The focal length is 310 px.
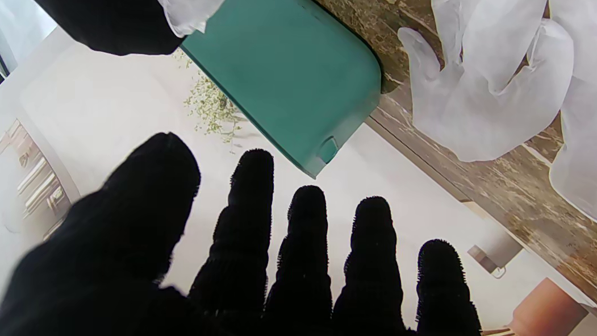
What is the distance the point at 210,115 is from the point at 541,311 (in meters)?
0.74

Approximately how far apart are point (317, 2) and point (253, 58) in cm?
9.8

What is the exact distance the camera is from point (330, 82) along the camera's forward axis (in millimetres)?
335

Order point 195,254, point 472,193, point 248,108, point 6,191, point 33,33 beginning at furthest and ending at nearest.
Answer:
1. point 33,33
2. point 6,191
3. point 195,254
4. point 472,193
5. point 248,108

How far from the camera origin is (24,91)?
3.175 feet

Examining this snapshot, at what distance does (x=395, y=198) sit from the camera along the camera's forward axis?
1.998 feet

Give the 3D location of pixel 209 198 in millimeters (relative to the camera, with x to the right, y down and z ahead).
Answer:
(-209, 72, 719)

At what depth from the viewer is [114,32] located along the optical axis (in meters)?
0.22

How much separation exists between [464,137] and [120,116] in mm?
864

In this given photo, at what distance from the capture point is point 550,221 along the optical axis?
33.9cm

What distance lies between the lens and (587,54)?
0.15 metres

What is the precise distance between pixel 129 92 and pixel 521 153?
2.957 feet

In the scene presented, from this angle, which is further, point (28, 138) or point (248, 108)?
point (28, 138)

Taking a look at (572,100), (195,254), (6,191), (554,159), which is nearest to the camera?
(572,100)

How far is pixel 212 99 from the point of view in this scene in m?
0.77

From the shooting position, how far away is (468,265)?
0.55m

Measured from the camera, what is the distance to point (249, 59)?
1.148 feet

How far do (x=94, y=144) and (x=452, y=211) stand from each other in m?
0.90

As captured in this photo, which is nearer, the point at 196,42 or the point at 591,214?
the point at 591,214

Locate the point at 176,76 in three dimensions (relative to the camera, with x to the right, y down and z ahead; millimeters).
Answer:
(-328, -247, 812)

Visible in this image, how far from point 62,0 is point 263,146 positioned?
523 mm

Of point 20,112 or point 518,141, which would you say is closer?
point 518,141

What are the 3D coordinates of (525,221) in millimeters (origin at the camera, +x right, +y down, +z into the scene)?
(274, 65, 394)
